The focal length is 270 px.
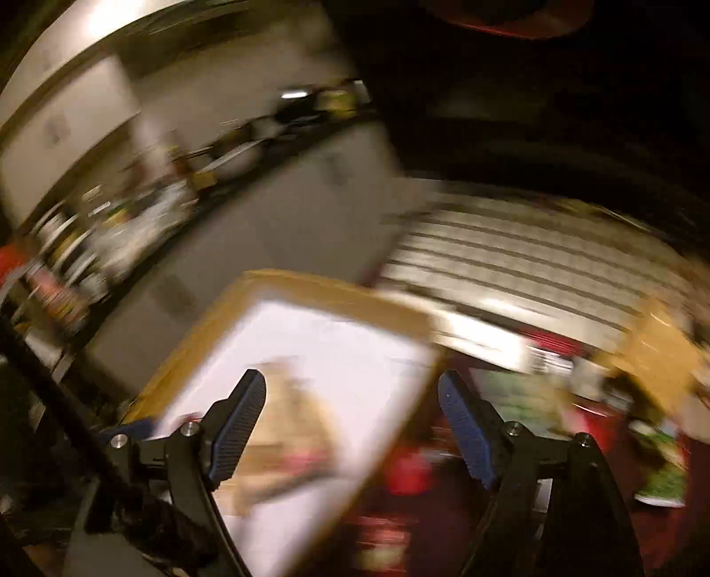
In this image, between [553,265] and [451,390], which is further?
[553,265]

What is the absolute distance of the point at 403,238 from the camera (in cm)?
26.0

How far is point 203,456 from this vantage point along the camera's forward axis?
0.062 m

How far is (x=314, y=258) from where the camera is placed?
1068mm

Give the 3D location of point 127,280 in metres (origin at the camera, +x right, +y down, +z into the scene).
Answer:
(-0.665, -0.055, 0.603)

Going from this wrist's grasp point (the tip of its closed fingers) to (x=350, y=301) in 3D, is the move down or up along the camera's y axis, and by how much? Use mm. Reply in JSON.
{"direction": "up", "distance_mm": 35}

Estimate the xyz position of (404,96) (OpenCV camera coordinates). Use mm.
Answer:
(52, -207, 219)

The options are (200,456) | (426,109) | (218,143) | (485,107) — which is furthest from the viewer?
(218,143)

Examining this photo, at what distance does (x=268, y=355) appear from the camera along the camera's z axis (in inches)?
9.95

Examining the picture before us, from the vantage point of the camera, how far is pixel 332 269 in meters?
1.152

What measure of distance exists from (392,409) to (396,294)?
108mm

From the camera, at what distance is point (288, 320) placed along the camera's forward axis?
277mm

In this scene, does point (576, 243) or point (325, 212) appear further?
point (325, 212)

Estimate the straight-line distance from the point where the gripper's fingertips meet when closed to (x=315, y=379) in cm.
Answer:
9.7

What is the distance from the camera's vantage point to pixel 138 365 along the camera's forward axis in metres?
0.681

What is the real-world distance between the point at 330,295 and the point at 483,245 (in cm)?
14.3

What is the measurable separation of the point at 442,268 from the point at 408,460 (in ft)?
0.498

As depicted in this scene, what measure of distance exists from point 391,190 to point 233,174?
2.438ft

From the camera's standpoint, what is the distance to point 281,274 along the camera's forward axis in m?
0.275

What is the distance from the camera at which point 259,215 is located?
85.2 centimetres

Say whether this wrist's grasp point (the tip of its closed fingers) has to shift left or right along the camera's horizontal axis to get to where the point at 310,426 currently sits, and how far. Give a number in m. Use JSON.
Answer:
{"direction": "left", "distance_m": 0.029}

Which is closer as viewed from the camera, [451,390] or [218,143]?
[451,390]

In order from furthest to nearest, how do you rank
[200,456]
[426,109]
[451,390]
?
[426,109], [451,390], [200,456]

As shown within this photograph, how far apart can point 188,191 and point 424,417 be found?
2.973ft

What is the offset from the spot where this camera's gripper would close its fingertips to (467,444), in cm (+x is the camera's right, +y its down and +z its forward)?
(3.7, 1.3, -5.2)

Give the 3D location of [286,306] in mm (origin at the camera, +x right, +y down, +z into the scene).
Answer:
(-73, 8, 293)

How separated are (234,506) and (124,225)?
889mm
